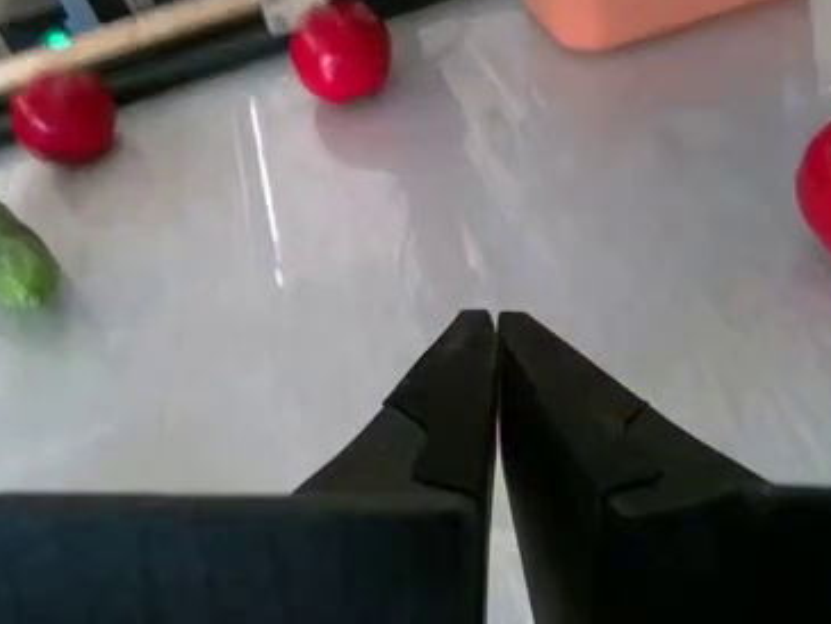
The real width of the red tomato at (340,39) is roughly 62 mm.
